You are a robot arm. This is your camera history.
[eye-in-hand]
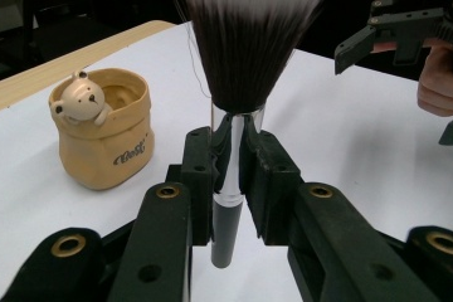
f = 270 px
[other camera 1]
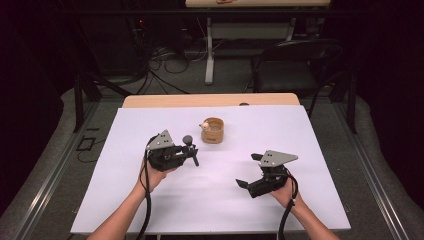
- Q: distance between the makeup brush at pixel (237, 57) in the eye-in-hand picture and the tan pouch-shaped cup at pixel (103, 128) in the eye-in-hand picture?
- Approximately 15.7 cm.
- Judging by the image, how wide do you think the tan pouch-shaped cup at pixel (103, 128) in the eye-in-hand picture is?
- Maybe 7.2 cm.
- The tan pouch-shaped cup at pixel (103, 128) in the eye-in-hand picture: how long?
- 10.2 cm.
